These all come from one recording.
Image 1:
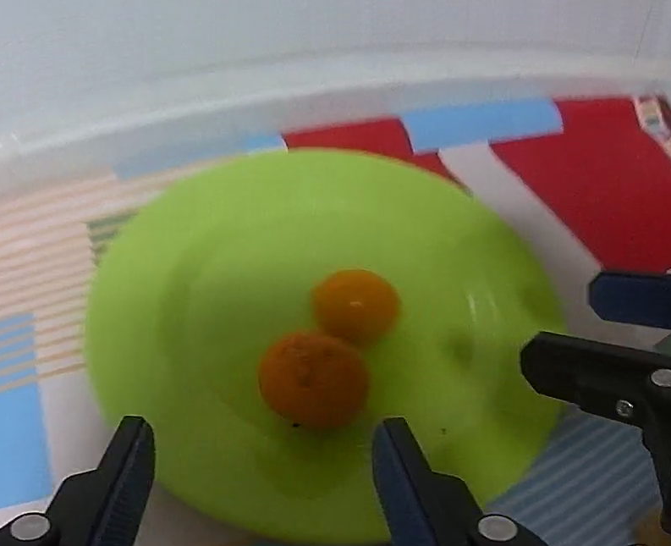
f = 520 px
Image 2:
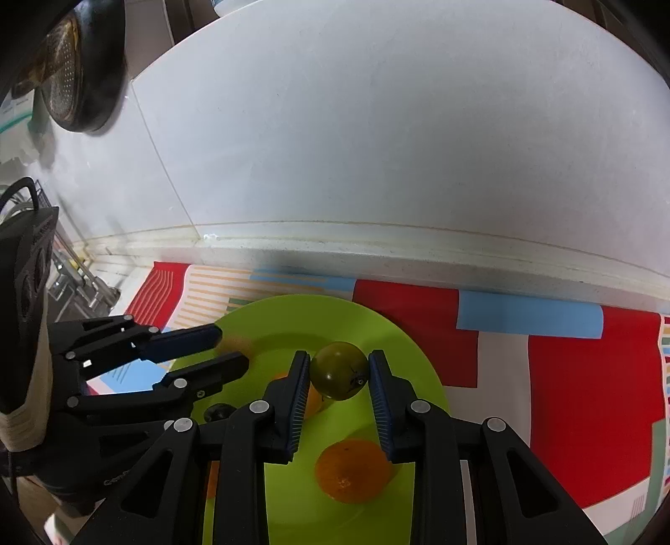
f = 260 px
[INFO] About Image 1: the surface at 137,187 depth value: 10.8 inches.
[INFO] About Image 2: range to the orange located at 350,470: 4.1 inches.
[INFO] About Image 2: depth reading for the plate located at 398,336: 6.7 inches.
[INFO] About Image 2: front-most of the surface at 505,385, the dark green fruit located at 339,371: The dark green fruit located at 339,371.
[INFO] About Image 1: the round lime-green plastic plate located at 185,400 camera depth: 7.5 inches.
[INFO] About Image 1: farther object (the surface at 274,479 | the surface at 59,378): The surface at 59,378.
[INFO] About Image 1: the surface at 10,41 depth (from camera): 8.4 inches.
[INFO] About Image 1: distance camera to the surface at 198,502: 6.2 inches.
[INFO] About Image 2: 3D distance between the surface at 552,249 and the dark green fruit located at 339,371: 7.4 inches.
